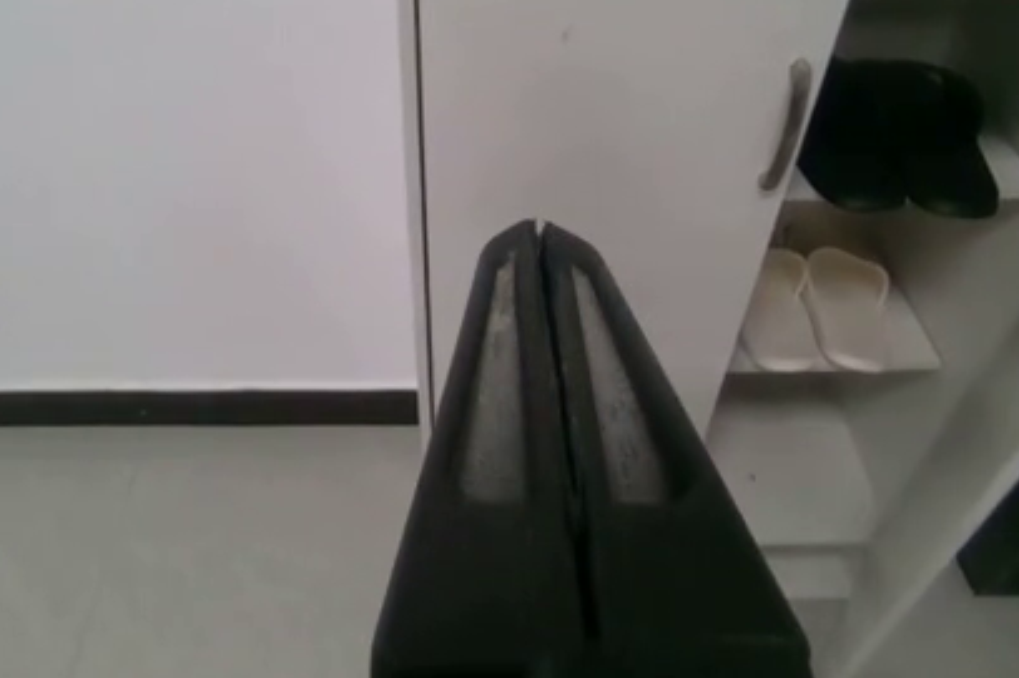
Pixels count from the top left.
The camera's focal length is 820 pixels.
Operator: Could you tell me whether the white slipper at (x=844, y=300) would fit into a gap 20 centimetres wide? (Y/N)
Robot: Y
